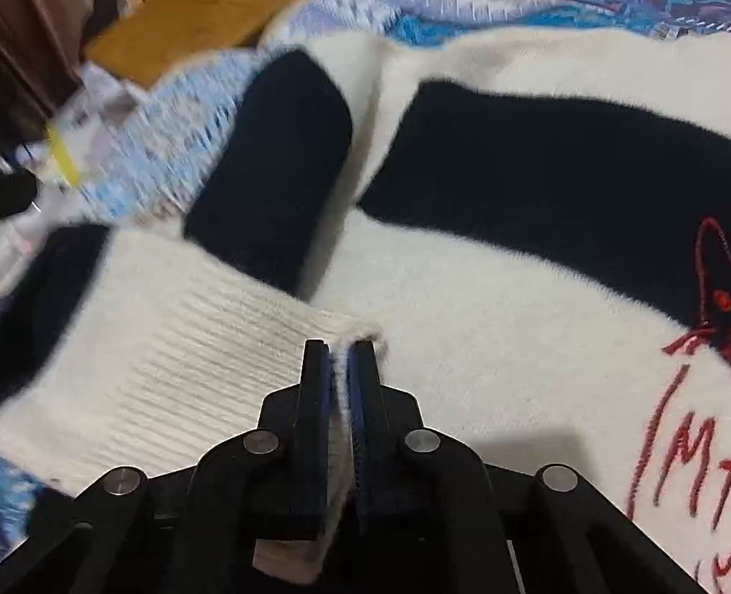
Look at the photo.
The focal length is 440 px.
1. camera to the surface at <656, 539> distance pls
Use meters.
approximately 0.096 meters
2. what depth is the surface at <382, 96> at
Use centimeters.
approximately 20.3 centimeters
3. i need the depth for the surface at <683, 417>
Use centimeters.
approximately 10.9 centimeters
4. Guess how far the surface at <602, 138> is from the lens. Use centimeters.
approximately 15.9 centimeters
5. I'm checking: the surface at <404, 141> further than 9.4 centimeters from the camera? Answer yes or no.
yes
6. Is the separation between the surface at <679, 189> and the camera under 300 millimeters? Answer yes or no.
yes
